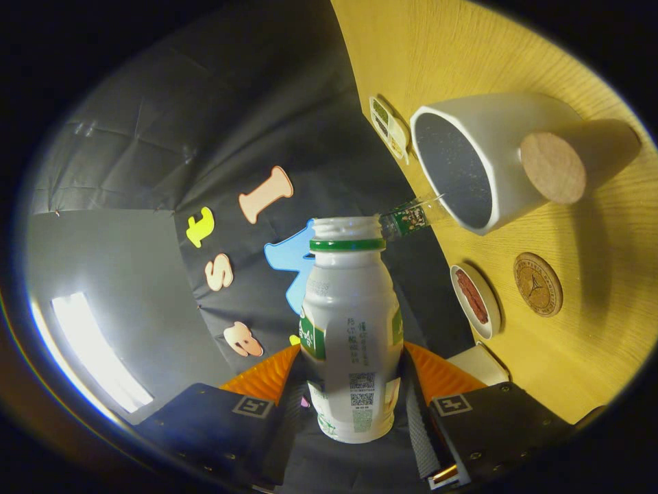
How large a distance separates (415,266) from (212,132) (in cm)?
108.5

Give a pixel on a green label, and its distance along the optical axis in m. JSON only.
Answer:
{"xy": [410, 217], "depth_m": 0.384}

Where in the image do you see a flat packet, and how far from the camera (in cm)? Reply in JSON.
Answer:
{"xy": [390, 127], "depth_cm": 39.1}

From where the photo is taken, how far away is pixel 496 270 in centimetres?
24.8

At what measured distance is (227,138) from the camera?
860 millimetres

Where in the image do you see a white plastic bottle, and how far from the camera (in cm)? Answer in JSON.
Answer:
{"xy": [351, 329], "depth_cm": 9.3}

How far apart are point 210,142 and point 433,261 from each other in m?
1.135

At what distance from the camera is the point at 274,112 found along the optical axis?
0.756 meters

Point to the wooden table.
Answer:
(598, 344)

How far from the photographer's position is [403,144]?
0.380 meters

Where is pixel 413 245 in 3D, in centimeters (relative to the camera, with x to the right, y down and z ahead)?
(27.7, -0.8, 70.3)

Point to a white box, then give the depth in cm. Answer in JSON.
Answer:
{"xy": [480, 363], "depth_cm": 33.4}

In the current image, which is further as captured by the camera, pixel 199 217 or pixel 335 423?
pixel 199 217

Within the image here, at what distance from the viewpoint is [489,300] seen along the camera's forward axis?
0.268m

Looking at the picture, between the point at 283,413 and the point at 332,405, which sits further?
the point at 332,405

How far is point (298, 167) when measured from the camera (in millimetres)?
842

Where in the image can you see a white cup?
(493, 154)

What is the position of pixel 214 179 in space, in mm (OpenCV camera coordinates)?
(-583, -386, 976)

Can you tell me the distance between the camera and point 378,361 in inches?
3.62

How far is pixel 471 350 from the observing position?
40.1 centimetres

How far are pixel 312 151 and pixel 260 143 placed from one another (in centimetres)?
26.3

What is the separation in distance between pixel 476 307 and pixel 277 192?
82.4 centimetres

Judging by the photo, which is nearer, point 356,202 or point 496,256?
point 496,256
